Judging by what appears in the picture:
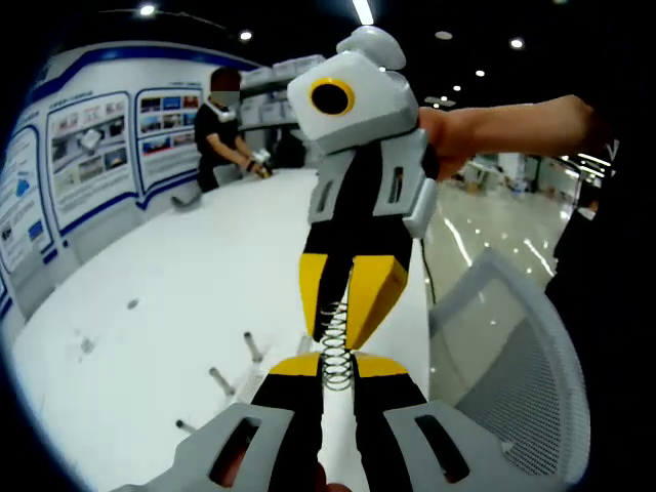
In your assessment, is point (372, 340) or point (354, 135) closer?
point (354, 135)

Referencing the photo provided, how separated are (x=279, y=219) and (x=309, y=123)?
0.621 meters

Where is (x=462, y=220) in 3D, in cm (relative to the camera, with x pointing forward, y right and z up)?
(296.6, 206.2, 47.6)

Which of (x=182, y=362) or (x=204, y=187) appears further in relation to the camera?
(x=204, y=187)

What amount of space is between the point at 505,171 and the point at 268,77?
5871 millimetres

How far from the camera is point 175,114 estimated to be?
1.548 m

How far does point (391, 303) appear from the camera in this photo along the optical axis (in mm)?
102

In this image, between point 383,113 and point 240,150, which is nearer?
point 383,113

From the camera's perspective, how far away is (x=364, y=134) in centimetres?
12.5

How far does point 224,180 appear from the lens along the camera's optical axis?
135.2 centimetres

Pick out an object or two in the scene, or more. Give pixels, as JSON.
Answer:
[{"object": "small steel spring", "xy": [336, 342]}, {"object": "mesh chair", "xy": [502, 370]}]

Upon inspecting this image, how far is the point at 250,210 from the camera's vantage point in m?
0.821

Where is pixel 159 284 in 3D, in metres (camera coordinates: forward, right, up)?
(0.399, -0.414, -0.080)

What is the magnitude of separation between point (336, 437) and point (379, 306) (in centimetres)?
20.1

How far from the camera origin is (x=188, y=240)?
1.962 ft

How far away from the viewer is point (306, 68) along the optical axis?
5.652 ft

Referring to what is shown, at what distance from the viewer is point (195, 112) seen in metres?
1.795

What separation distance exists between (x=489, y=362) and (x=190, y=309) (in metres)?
0.511
